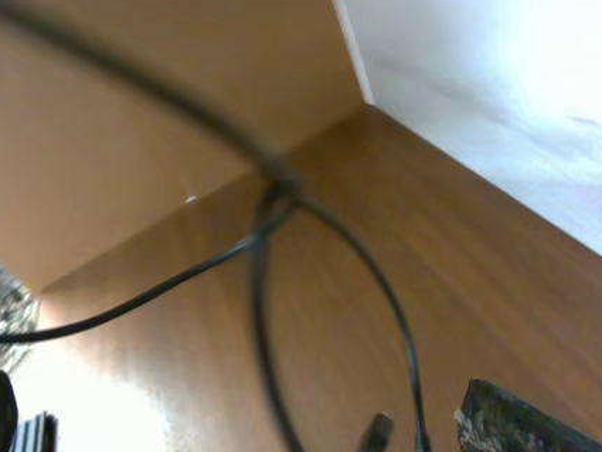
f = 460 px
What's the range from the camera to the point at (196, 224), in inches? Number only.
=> 34.9
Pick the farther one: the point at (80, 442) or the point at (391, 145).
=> point at (391, 145)
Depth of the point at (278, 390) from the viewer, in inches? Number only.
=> 22.3
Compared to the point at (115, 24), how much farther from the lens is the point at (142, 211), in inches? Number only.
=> 7.5
